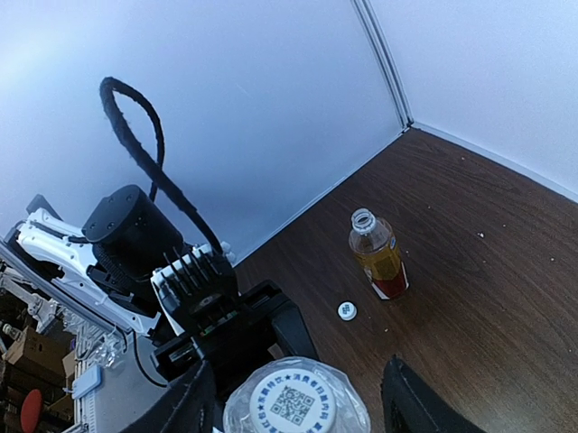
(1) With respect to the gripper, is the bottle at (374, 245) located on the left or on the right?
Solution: right
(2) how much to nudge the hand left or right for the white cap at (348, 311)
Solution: right 9.1 centimetres
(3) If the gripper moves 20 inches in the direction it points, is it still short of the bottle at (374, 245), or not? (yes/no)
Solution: no
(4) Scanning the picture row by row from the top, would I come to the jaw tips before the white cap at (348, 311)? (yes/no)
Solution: no
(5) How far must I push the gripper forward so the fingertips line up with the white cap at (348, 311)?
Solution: 33.1 centimetres
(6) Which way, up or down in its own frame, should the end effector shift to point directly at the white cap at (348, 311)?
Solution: down
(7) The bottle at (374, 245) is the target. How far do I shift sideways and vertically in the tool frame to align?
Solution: right 10.5 centimetres and down 11.1 centimetres
